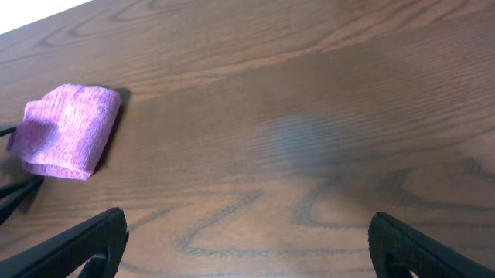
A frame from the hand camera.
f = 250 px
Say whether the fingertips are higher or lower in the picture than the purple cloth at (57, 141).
lower
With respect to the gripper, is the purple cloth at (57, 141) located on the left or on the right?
left
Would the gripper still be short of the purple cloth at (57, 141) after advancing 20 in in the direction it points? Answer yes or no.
no
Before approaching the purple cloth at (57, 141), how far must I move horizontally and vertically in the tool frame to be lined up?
left 11.0 in, down 3.4 in
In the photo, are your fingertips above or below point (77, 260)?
above
